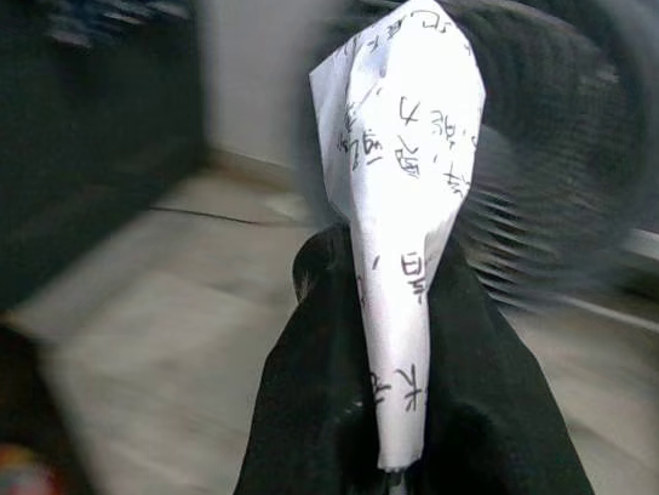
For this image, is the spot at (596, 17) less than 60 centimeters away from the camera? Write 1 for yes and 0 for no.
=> 1
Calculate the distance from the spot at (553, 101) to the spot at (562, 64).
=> 2.0 centimeters
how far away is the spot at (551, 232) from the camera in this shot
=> 30.2 centimeters
